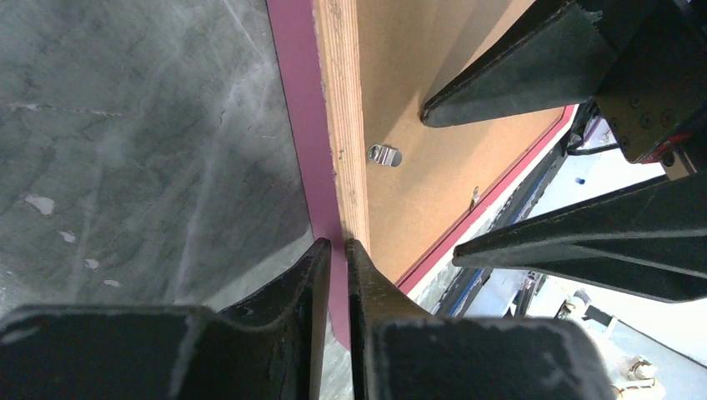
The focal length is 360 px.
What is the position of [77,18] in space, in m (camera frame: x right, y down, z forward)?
(-0.056, -0.037, 0.072)

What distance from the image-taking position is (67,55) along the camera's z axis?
0.240 ft

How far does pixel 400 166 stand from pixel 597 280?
0.092m

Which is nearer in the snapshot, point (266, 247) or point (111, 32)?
point (111, 32)

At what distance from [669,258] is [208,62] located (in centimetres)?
14.6

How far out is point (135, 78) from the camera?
0.275ft

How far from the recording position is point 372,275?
3.95 inches

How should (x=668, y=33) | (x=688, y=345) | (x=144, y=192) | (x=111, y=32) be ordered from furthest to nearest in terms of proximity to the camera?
1. (x=688, y=345)
2. (x=668, y=33)
3. (x=144, y=192)
4. (x=111, y=32)

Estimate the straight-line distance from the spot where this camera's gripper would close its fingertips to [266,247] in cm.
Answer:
2.9

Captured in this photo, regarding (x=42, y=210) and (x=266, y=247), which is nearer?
(x=42, y=210)

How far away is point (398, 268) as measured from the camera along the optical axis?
0.733 ft

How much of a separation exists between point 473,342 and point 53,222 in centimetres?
9.7

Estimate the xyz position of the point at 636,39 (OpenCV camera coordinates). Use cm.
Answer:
(10.8, -6.2, 13.5)

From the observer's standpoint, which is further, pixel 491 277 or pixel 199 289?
pixel 491 277

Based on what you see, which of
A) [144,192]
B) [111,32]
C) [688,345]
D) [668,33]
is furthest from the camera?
[688,345]

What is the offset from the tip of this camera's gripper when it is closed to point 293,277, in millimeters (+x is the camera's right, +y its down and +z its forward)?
(-10, 3, -51)

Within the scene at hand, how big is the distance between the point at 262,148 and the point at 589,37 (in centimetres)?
12.4

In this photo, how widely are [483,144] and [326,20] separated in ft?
0.581

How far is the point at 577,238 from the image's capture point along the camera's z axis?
10.4 centimetres

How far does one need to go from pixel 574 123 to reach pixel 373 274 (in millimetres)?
459

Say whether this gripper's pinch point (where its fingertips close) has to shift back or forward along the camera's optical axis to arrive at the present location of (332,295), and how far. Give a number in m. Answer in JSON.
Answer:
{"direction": "forward", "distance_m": 0.023}

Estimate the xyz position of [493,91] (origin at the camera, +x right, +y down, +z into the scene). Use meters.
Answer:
(0.059, -0.046, 0.150)

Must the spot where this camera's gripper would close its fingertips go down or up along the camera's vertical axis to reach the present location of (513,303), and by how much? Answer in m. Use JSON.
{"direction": "down", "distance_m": 0.262}

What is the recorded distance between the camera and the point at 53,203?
0.082 meters

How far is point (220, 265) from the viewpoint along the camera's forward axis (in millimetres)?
128

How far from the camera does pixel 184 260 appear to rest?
4.57 inches

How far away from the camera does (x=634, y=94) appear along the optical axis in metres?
0.139
